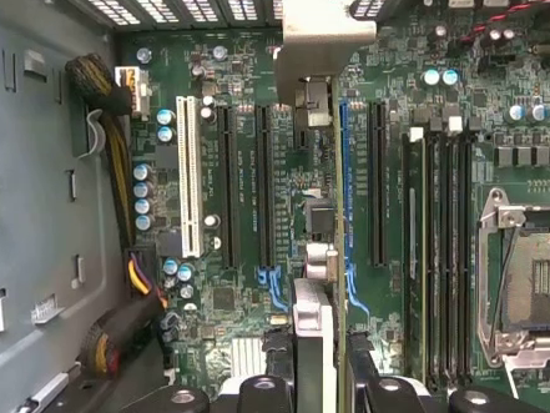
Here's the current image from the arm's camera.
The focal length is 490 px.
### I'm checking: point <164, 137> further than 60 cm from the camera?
No

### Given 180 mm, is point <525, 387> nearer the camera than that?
No

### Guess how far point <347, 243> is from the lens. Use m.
0.272 m

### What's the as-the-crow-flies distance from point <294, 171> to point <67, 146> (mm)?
116 mm

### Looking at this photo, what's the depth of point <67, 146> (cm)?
21.6 cm

